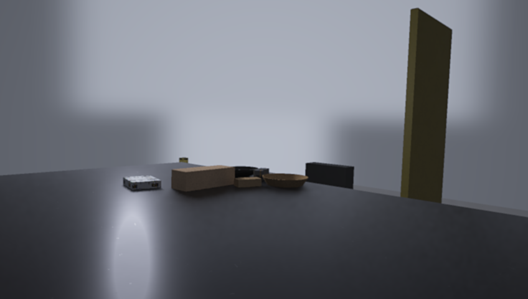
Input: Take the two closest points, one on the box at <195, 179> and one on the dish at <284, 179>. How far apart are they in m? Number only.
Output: 0.077
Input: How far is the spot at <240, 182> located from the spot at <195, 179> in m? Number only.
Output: 0.121
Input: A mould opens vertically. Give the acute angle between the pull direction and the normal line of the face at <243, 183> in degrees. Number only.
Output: 90
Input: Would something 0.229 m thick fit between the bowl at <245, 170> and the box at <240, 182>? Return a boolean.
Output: false
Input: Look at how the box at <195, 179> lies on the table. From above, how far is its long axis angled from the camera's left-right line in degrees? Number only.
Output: 49
